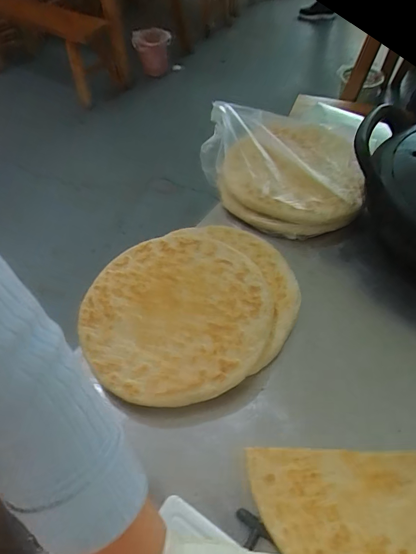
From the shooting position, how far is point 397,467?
402 mm

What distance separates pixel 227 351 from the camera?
480 millimetres

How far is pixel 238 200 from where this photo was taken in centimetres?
62.0

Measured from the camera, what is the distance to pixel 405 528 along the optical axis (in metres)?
0.368

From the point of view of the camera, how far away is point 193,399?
455 mm

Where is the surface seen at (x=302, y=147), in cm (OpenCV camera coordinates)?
(16.2, -22.2, 65.9)

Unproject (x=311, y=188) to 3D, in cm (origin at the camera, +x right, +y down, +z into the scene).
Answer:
(16.0, -13.6, 59.2)

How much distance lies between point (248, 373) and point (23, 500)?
0.922 feet

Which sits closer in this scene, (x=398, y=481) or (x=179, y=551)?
(x=179, y=551)

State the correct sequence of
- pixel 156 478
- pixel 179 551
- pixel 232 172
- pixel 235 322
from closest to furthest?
1. pixel 179 551
2. pixel 156 478
3. pixel 235 322
4. pixel 232 172

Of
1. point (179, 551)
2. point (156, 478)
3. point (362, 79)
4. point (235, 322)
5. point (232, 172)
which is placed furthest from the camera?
point (362, 79)

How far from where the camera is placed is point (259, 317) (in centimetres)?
49.9

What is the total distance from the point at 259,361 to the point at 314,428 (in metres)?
0.100

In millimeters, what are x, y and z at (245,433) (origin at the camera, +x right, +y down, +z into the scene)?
(45, 190, 464)

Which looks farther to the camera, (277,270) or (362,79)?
(362,79)

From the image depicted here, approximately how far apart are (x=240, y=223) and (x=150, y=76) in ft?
6.227

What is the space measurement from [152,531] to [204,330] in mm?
232

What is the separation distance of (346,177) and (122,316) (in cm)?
41.8

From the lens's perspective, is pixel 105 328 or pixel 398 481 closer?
pixel 398 481

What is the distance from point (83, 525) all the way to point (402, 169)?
1.876 ft

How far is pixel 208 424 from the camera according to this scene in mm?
478

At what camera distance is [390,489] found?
0.390 m

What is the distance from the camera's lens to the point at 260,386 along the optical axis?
48.6 cm
